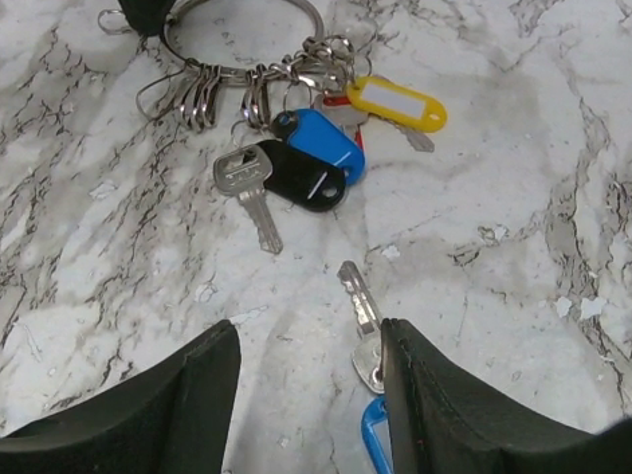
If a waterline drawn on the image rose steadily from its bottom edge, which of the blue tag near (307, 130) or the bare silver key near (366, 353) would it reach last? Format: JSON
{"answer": "the blue tag"}
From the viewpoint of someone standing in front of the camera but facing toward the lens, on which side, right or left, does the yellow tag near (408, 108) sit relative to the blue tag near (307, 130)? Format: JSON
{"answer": "left"}
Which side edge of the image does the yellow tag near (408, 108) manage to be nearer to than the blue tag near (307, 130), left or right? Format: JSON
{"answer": "right"}
